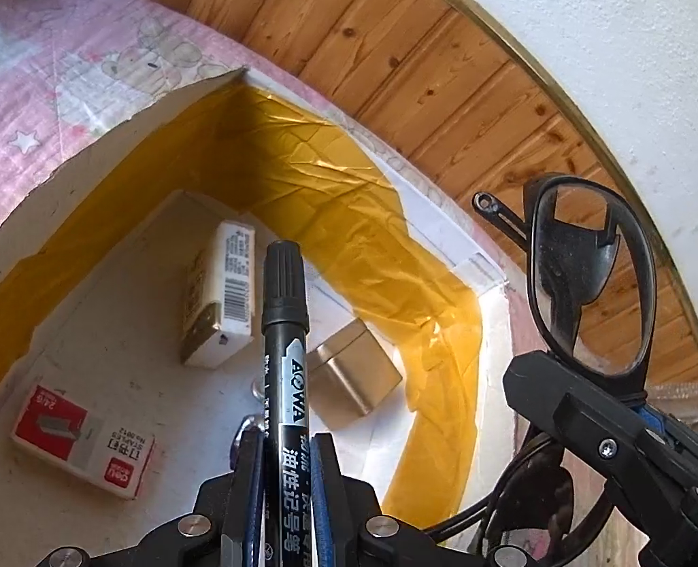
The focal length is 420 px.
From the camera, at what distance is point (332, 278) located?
319 millimetres

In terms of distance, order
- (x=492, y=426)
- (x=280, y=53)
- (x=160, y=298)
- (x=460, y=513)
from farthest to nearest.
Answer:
(x=280, y=53)
(x=160, y=298)
(x=492, y=426)
(x=460, y=513)

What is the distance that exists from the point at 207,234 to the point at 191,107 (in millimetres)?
109

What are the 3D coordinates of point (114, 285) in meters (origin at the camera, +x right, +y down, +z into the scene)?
(-0.141, -0.002, 0.227)

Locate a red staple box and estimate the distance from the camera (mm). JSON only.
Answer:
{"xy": [84, 455], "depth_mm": 156}

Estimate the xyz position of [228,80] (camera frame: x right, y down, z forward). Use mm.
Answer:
(-64, -118, 213)

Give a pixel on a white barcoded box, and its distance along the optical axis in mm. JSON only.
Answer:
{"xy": [223, 293], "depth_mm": 211}

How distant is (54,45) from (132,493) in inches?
16.28

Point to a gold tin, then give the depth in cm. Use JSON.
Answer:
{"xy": [353, 375], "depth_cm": 24.8}

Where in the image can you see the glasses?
(587, 281)

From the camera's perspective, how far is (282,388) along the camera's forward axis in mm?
120

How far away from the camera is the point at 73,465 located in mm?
150

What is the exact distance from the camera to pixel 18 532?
0.409 ft

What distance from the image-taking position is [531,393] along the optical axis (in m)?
0.11

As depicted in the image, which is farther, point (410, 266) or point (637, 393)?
point (410, 266)

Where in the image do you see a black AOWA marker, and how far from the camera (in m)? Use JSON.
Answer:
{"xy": [286, 308], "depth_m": 0.134}

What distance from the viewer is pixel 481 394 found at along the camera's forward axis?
233 mm

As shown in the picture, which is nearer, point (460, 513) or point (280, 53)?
point (460, 513)

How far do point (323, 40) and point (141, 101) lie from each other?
0.25 metres

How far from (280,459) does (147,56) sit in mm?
428

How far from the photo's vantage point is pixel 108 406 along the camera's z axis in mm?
189

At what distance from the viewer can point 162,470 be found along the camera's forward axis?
0.625 feet
